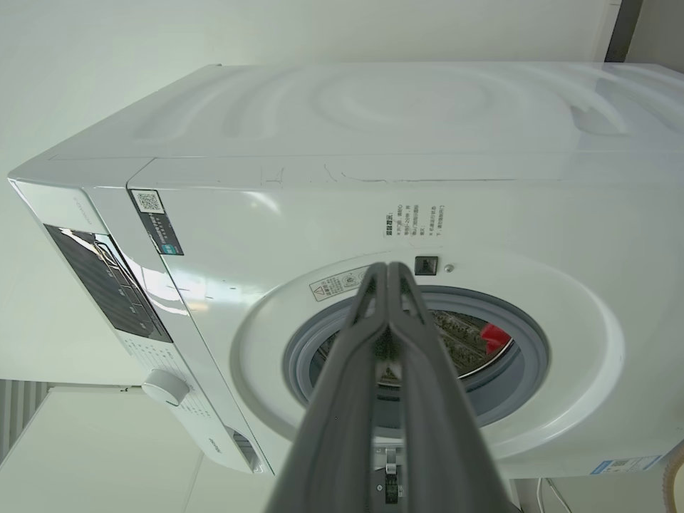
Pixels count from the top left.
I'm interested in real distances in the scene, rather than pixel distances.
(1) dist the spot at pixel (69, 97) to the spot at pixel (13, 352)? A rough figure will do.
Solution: 1145 mm
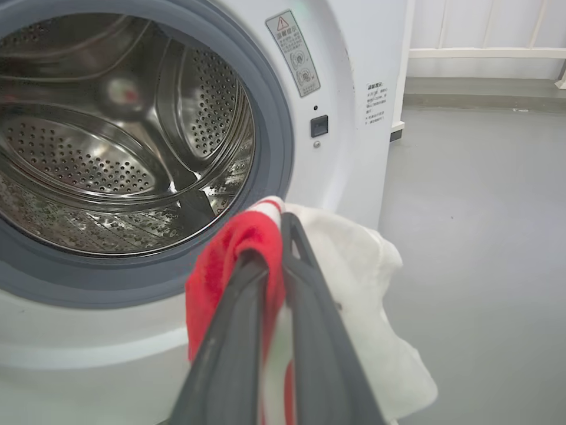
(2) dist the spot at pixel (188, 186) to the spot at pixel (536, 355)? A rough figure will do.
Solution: 820 mm
